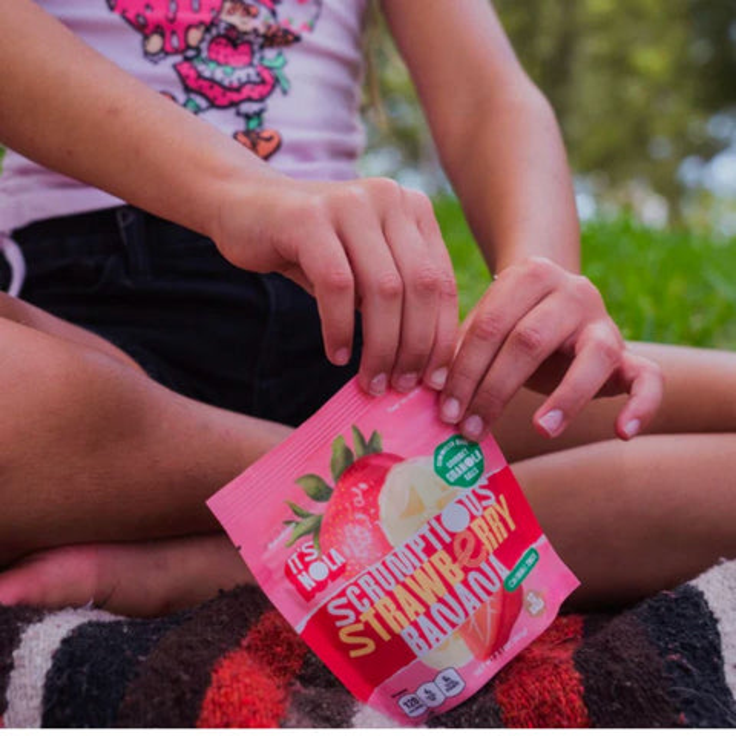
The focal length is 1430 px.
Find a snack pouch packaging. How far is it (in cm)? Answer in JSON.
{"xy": [396, 551], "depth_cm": 64.3}
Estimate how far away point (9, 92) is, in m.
0.708
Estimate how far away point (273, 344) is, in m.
0.826
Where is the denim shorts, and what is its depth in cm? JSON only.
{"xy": [184, 310], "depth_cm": 82.8}
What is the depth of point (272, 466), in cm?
64.4
